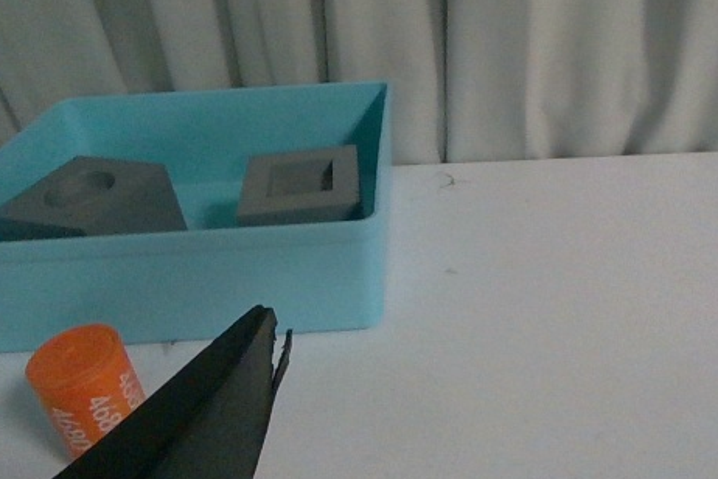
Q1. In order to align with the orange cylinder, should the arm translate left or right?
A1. Left for the orange cylinder.

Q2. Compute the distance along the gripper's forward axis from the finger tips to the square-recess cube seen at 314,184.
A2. 13.6 inches from the fingertips.

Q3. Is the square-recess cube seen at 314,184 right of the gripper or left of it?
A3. Should be left.

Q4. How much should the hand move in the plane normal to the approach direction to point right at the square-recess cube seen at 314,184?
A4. Go 4.6 inches left and 7.3 inches down.

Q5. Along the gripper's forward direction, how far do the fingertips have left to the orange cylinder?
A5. 5.9 inches forward.

